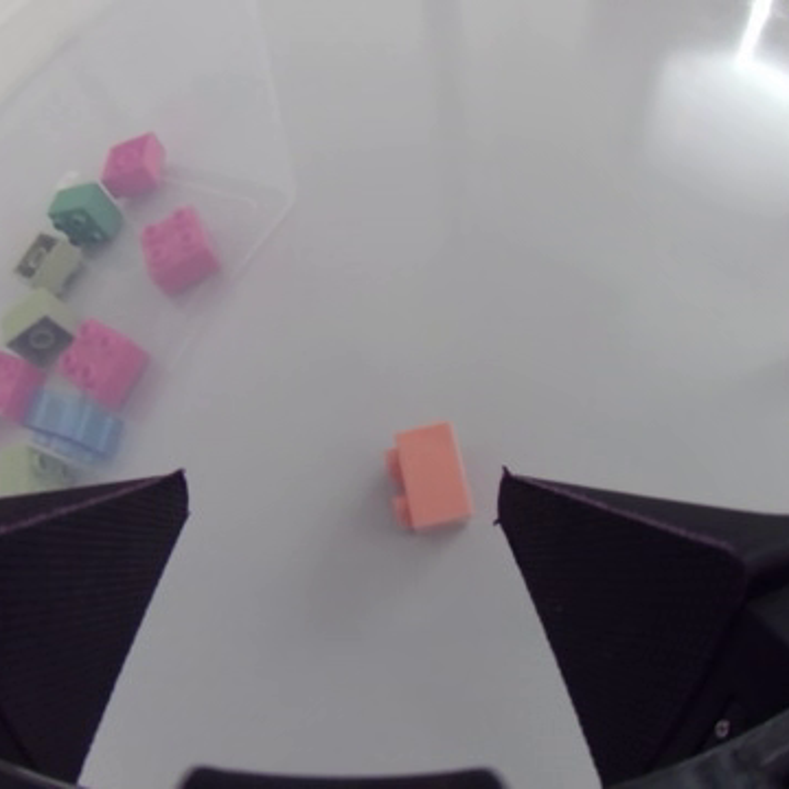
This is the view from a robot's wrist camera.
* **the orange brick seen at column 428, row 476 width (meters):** 0.02
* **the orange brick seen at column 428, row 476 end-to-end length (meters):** 0.03
